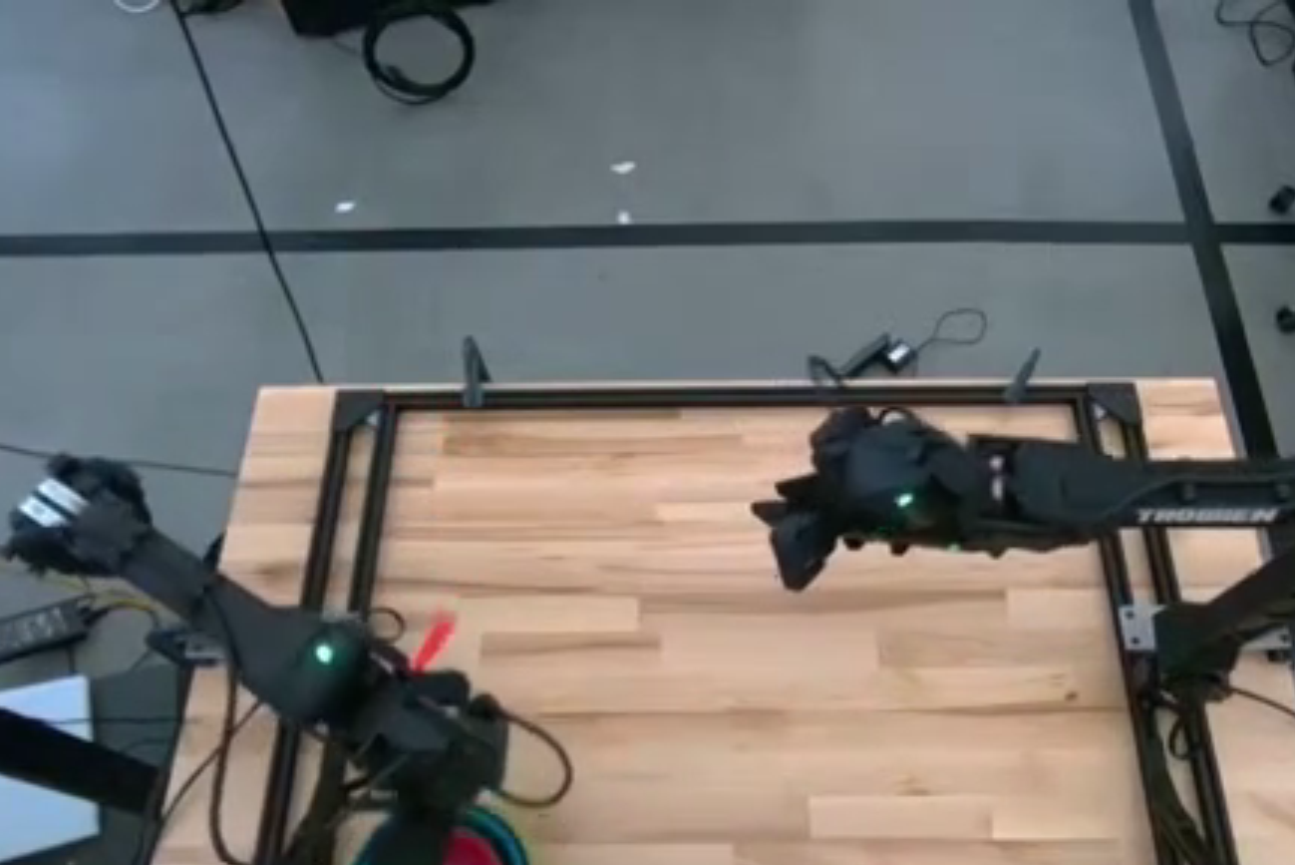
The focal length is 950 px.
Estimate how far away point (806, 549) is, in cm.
73.4
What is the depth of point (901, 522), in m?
0.73
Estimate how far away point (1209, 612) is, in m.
0.88
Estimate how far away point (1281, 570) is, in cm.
77.8
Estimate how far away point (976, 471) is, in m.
0.68
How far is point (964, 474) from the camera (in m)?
0.66
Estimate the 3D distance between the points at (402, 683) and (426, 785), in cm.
7.6
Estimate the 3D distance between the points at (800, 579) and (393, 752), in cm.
32.3
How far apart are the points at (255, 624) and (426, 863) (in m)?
0.23
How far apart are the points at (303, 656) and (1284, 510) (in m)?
0.67
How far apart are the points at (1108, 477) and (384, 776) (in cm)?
58.8
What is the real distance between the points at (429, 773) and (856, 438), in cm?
39.8
